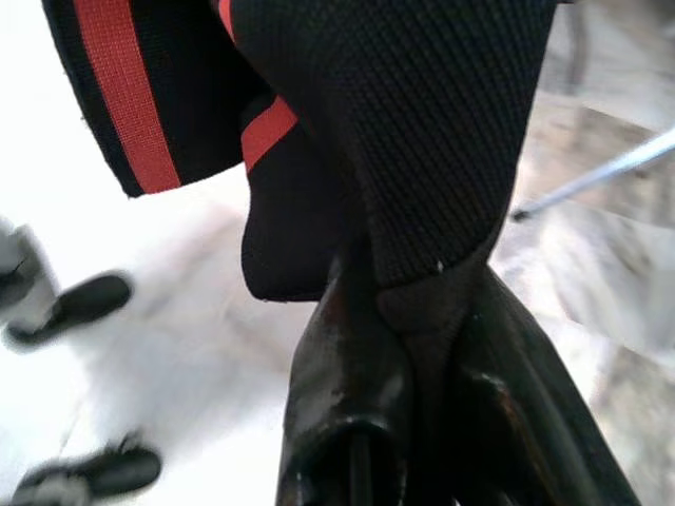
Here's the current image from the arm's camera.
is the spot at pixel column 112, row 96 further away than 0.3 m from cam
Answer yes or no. No.
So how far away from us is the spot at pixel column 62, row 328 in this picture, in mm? ~671 mm.
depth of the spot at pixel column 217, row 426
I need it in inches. ~27.9 in.
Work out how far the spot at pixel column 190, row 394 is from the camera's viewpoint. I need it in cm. ~71.0 cm.
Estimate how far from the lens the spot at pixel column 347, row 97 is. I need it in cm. ~5.7 cm.
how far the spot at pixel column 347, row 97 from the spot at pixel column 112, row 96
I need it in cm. ~10.1 cm.
